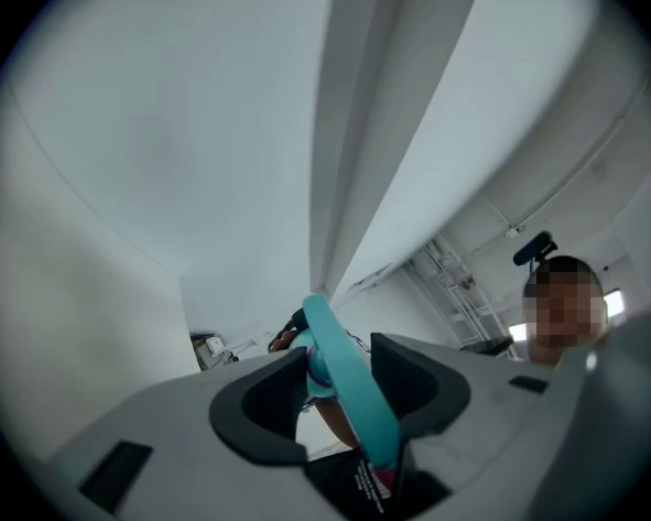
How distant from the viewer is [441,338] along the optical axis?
2260 mm

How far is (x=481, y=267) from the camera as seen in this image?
164.9cm

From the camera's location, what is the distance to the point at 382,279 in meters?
2.453

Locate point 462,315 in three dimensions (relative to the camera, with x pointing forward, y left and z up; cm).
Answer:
(208.6, -213.5, -90.1)

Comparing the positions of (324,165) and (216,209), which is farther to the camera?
(324,165)

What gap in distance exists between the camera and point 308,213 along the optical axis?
620mm

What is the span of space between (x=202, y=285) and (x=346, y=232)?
693mm

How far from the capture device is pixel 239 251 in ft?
1.960

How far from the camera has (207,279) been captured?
0.627 m

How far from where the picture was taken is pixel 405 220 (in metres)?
0.739

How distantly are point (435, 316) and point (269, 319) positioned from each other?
2.579m

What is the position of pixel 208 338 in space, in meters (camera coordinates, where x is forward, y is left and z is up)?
(1.089, 0.901, -0.604)

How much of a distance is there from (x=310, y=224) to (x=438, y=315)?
286.6 centimetres

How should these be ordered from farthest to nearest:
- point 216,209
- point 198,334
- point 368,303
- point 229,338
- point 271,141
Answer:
point 368,303 → point 229,338 → point 198,334 → point 216,209 → point 271,141

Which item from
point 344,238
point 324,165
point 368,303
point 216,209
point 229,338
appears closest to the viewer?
point 216,209

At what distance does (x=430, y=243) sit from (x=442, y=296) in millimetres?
995

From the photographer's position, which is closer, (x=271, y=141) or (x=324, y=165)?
(x=271, y=141)

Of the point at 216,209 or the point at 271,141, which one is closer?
the point at 271,141

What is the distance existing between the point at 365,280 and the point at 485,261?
159.5 centimetres

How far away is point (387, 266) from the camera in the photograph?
1.769 metres

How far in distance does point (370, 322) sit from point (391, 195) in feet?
7.248

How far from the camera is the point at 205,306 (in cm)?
80.9

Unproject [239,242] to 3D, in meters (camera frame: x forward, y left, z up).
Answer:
(0.557, 0.305, 0.060)
